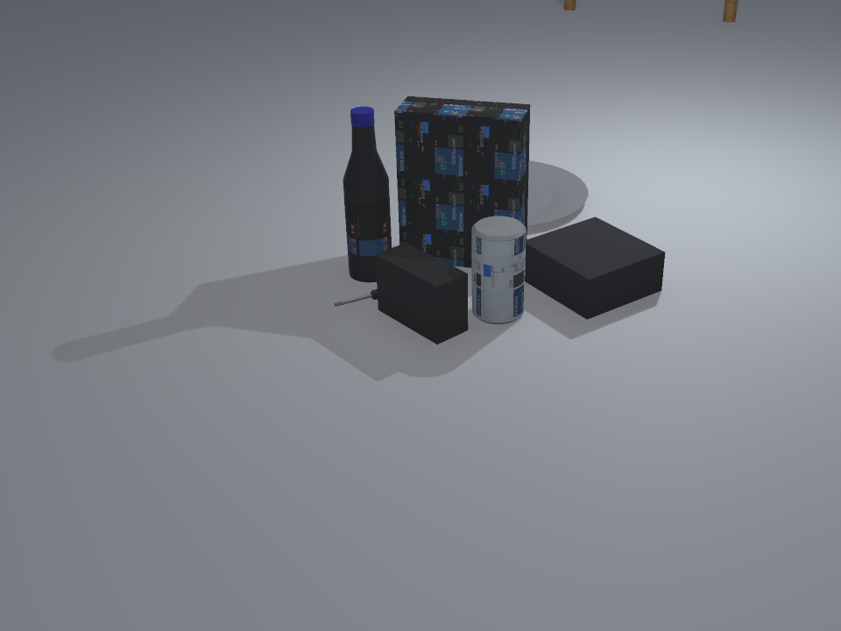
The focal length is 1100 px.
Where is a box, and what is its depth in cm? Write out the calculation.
Position in the image: (593, 266)
Edge pixels: (533, 287), (654, 247)
Size in the image = √((654 - 533)² + (287 - 247)²) = 127 px
Actual size ≈ 16.3 cm
Depth = focal length · actual size / size in the image = 1100 · 16.3 / 127 = 141.2 cm
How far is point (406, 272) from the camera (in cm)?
133.1
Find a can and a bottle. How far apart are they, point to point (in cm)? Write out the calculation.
Can: pixel (498, 269), depth ≈ 133.0 cm
Bottle: pixel (365, 199), depth ≈ 141.8 cm
Difference in the image plane ≈ 19.1 cm
Depth difference = 141.8 - 133.0 = 8.8 cm
Distance = √(difference in the image plane² + depth difference²) = √(19.1² + 8.8²) = 21.0 cm
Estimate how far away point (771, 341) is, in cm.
132.2
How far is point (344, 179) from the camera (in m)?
1.426
